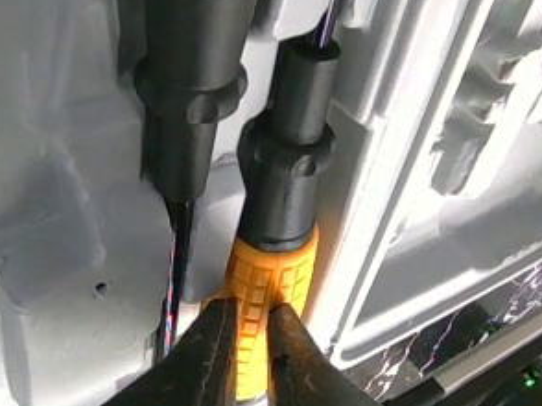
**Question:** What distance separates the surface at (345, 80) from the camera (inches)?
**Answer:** around 4.8 inches

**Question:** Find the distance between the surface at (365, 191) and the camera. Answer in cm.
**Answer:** around 13.8 centimeters

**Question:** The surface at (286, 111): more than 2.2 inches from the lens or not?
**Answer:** yes

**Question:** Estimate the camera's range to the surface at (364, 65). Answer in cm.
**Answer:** around 11.8 centimeters

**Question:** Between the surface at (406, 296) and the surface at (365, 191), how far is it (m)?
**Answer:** around 0.079 meters

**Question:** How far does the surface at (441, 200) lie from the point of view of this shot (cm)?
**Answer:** around 20.9 centimeters

